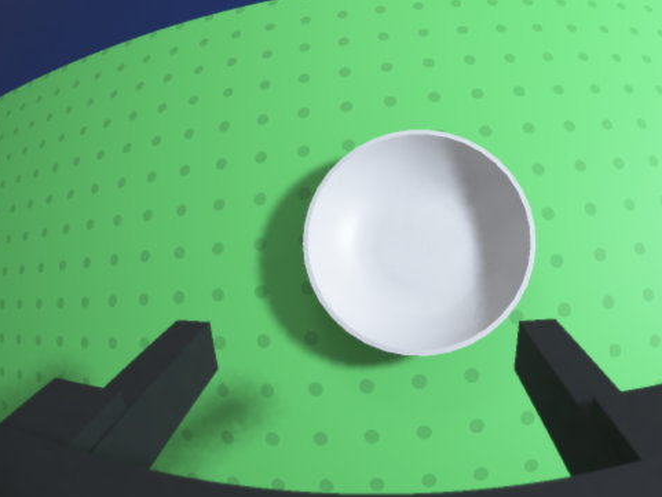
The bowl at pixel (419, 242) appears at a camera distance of 0.26 meters.
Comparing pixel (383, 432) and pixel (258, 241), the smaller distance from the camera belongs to pixel (383, 432).
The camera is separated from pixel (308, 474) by 0.24 meters.
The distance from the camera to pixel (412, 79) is 0.29 meters.
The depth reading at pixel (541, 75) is 0.27 meters.
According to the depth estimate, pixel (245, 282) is 0.28 meters from the camera.
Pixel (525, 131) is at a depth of 0.27 meters.
